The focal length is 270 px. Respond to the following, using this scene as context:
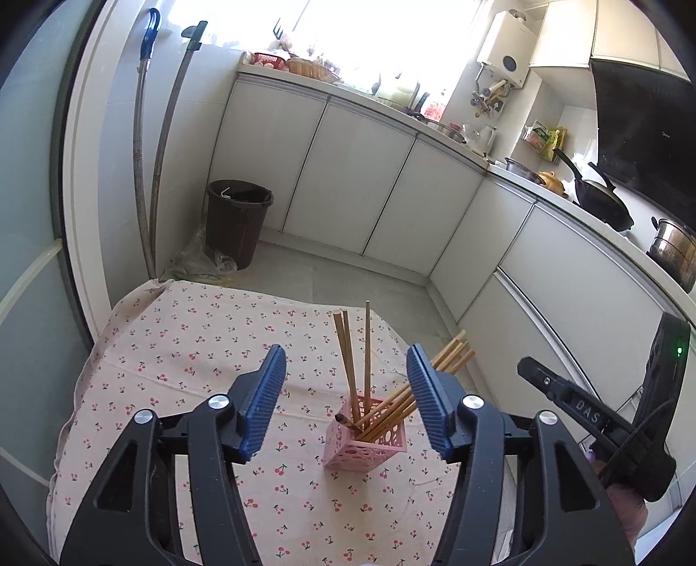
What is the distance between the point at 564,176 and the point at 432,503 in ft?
5.64

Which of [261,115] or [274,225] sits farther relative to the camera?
[274,225]

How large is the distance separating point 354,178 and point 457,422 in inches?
44.87

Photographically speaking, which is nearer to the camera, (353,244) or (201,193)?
(201,193)

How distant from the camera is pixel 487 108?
1331 mm

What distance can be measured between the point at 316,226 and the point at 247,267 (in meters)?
0.37

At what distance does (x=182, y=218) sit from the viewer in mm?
854

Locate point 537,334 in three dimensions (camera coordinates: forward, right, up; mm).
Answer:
(712, 625, -163)

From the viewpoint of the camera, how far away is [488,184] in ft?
3.57

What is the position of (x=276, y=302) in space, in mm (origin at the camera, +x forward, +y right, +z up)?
(540, -148, -38)

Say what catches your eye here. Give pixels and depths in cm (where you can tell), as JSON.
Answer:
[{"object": "wooden chopsticks", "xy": [349, 362], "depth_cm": 27.9}, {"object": "cherry-print tablecloth", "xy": [174, 348], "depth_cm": 36.0}, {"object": "small pink perforated plastic holder", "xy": [366, 440]}]

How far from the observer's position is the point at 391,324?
1.11m

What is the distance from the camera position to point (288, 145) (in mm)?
980

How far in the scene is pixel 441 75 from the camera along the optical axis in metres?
1.27

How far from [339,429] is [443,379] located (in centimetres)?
26.3

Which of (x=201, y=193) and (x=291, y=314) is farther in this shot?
(x=201, y=193)

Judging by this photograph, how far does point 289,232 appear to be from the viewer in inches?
48.09

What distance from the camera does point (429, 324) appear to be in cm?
122.3
